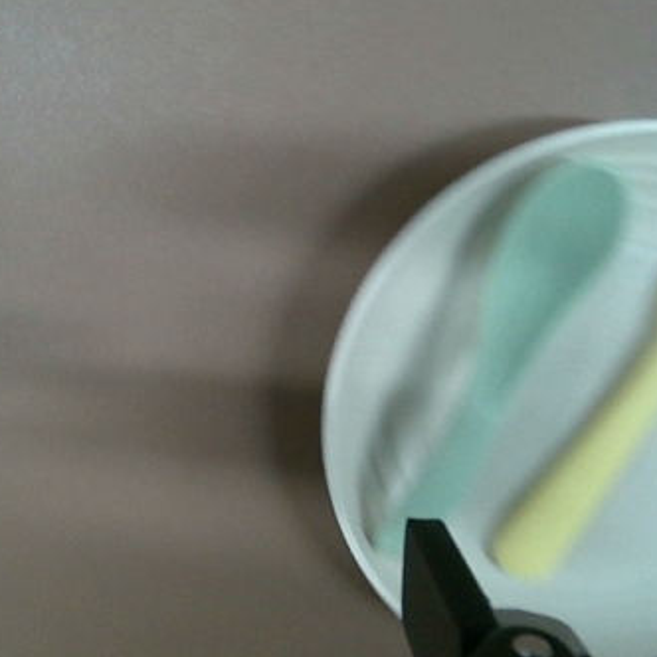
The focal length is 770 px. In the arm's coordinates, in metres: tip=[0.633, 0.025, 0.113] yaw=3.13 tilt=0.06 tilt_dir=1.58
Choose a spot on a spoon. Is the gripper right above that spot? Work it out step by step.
Spoon: pixel (564, 224)
Spot straight below the gripper: (200, 397)
Error right in the picture ≈ 0.123 m
Error up in the picture ≈ 0.061 m
Picture right, in the arm's axes = (cos(yaw), sin(yaw)) = (cos(3.13), sin(3.13)) = (-1.000, 0.012)
Picture up, in the arm's axes = (-sin(yaw), cos(yaw)) = (-0.012, -1.000)
Move = error right · picture right + error up · picture up = 0.123 · (-1.000, 0.012) + 0.061 · (-0.012, -1.000) = (-0.124, -0.060) m
New position = tip + move = (0.633, 0.025) + (-0.124, -0.060) = (0.509, -0.035) m
Length of the move = √((-0.124)² + (-0.060)²) = 0.138 m
Lined up (within 0.02 m)? 0.138 ≥ 0.02, so no
